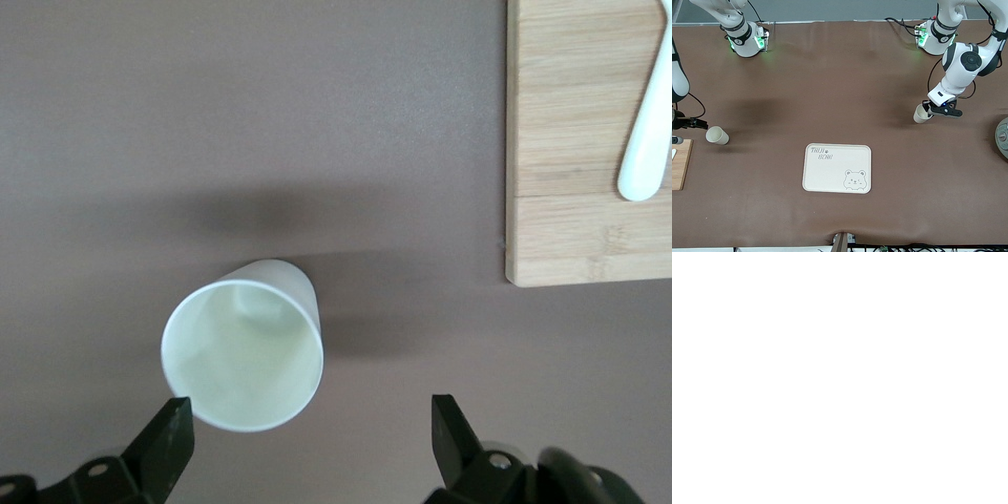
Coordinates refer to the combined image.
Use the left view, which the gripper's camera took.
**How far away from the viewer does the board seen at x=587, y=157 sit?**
about 23 centimeters

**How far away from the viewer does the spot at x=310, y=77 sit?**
about 23 centimeters

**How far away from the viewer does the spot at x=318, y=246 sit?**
about 26 centimeters

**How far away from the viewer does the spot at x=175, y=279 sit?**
about 26 centimeters

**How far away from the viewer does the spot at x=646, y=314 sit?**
about 26 centimeters

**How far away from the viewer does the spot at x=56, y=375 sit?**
about 28 centimeters

